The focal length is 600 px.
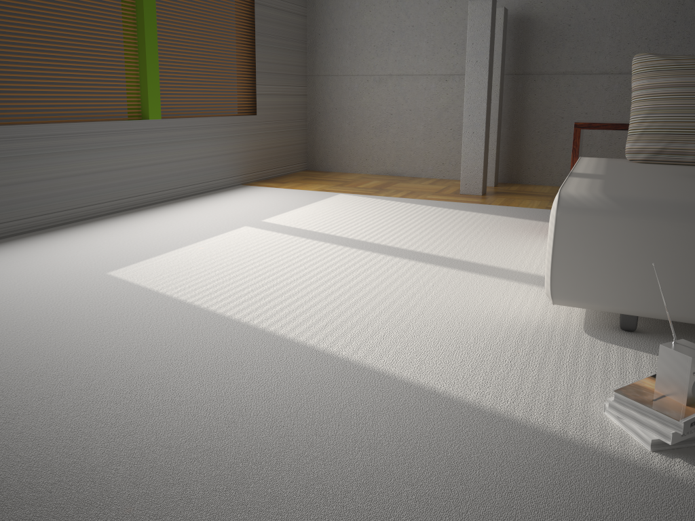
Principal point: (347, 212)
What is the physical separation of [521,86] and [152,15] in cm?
351

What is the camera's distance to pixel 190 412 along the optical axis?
1.63 m

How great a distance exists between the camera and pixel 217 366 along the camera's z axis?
1916 mm

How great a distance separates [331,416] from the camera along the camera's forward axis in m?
1.63

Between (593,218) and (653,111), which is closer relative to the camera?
(593,218)

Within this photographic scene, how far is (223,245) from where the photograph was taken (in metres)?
3.46

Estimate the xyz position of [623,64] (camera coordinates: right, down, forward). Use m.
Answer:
(2.56, -1.37, 5.56)

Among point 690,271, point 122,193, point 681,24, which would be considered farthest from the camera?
point 681,24

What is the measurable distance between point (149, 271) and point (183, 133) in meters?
2.29

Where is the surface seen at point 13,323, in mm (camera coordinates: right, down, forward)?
(-1257, 418, 2261)

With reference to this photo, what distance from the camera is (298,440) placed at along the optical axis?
4.95ft

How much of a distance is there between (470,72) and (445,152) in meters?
1.31

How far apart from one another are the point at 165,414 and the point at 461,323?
1.16 m

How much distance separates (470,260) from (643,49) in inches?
138

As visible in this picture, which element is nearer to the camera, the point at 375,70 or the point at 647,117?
the point at 647,117

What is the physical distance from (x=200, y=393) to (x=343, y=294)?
0.99m

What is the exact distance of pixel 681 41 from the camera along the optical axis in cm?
535

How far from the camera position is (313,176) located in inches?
256

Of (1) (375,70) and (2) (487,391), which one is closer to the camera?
(2) (487,391)

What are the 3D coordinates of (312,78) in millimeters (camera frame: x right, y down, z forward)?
(-399, -1534, 6854)

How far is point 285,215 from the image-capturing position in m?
4.37

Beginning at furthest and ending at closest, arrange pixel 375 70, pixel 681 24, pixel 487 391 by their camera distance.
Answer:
pixel 375 70
pixel 681 24
pixel 487 391

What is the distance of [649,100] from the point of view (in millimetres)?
3251
